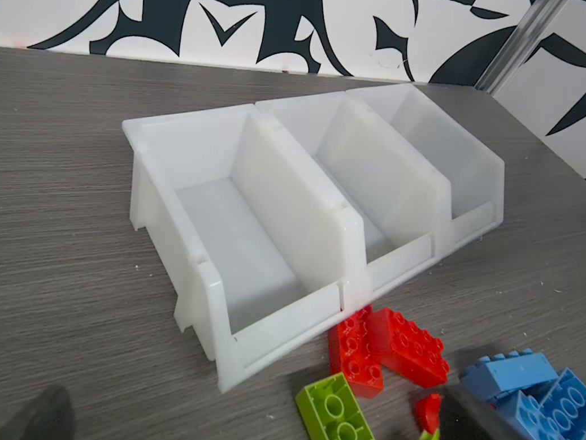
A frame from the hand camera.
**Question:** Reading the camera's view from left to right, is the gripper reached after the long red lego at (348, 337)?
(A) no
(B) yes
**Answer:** (A)

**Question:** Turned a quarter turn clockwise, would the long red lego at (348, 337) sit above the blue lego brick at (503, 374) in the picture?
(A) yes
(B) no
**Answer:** (A)

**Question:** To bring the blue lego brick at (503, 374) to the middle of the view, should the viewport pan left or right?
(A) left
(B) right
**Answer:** (B)

